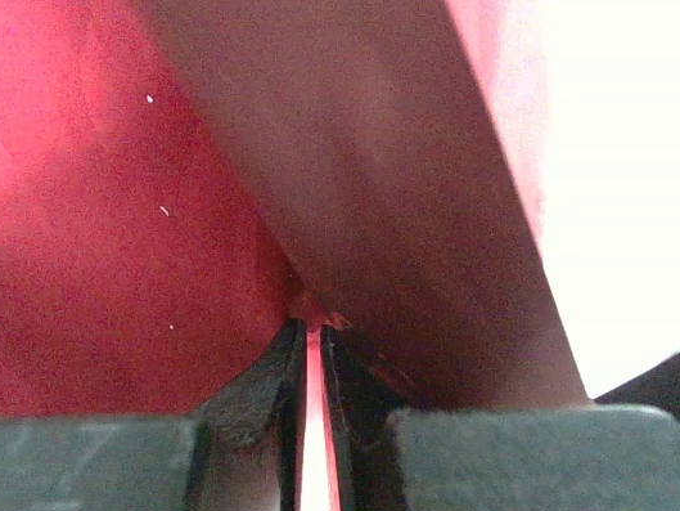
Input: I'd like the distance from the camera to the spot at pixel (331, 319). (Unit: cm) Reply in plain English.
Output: Seen from the camera, the spot at pixel (331, 319) lies at a depth of 14.6 centimeters.
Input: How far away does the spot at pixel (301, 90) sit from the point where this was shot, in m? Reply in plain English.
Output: From the lens, the spot at pixel (301, 90) is about 0.124 meters away.
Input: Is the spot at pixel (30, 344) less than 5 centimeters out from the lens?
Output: No.
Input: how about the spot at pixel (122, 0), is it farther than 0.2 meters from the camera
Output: No.
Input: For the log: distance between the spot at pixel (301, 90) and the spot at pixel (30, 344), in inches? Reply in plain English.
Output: The straight-line distance between the spot at pixel (301, 90) and the spot at pixel (30, 344) is 3.6 inches.
